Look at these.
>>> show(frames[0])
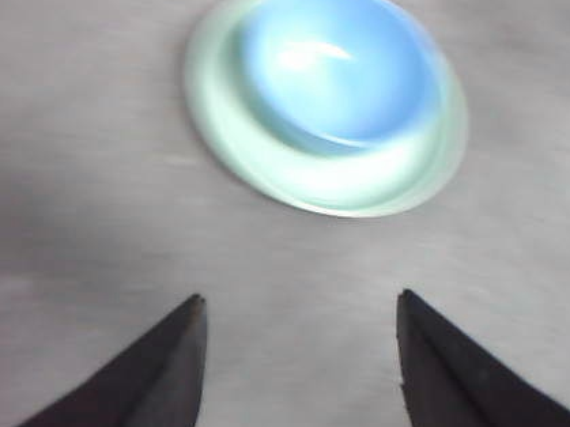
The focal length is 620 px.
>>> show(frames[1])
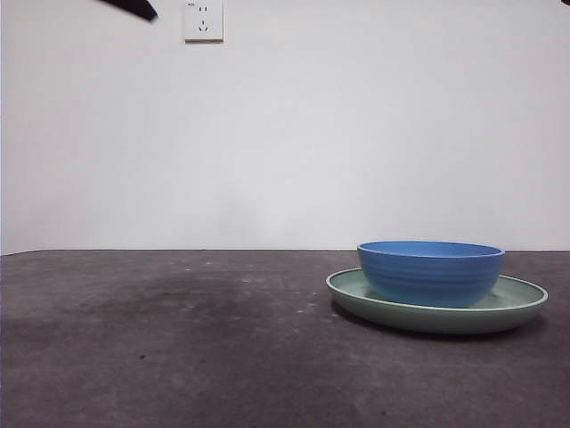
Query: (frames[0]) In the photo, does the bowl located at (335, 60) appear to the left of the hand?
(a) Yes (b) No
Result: (b) No
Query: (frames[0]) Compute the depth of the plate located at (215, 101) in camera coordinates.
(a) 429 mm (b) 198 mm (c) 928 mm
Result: (a) 429 mm
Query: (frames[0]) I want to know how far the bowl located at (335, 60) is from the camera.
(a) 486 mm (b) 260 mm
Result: (a) 486 mm
